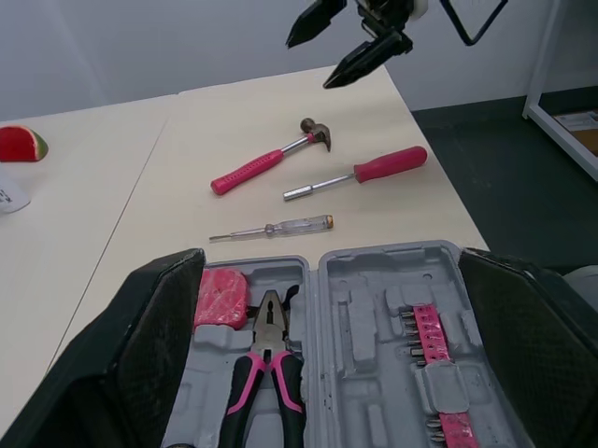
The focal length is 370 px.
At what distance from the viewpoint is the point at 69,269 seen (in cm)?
39.4

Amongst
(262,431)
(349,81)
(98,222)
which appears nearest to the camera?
(262,431)

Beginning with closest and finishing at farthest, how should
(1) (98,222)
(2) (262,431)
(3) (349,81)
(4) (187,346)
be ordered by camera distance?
(4) (187,346)
(2) (262,431)
(3) (349,81)
(1) (98,222)

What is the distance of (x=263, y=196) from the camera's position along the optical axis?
0.435m

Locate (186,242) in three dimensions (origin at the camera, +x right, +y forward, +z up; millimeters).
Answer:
(-124, 396, -19)

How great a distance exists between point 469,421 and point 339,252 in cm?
15.6

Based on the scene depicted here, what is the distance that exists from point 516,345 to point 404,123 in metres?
0.466

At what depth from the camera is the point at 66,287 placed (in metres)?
0.373

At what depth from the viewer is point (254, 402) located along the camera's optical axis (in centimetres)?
24.9

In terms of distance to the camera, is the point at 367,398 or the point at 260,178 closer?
the point at 367,398

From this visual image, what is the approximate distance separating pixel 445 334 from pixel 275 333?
12.4cm

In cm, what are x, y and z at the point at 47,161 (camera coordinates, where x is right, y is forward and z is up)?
(-42.3, 60.0, 10.6)

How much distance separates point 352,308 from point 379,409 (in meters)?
0.077

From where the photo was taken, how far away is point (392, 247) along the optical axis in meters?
0.315

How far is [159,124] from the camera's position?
2.069ft

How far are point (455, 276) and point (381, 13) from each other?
23.7 cm

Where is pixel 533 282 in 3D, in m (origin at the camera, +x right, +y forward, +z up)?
(0.046, 0.071, -0.011)

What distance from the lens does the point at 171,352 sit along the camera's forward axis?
73 mm

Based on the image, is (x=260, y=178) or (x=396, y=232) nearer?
(x=396, y=232)

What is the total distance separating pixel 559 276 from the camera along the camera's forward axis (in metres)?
0.071

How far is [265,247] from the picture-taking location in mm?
370

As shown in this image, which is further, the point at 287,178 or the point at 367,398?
the point at 287,178
